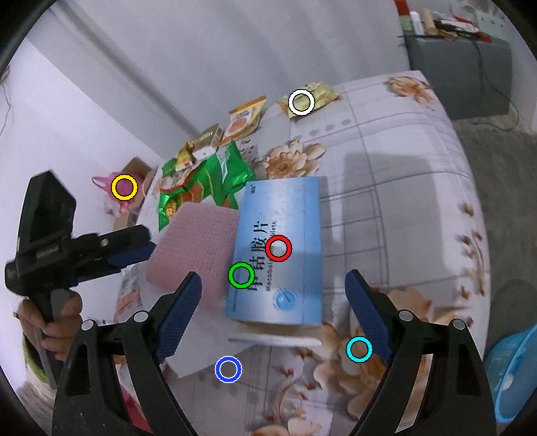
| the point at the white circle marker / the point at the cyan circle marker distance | 31 centimeters |
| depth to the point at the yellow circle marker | 104 centimeters |
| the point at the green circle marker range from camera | 14 centimeters |
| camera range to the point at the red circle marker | 15 centimeters |
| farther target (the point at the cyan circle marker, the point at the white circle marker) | the point at the white circle marker |
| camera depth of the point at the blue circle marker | 17 centimeters |
